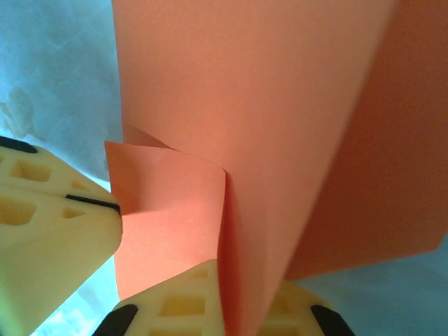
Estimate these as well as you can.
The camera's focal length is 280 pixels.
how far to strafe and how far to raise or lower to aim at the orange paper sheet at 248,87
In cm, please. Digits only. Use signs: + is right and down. (+0.5, -6.2)
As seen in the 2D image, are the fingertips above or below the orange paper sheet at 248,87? below
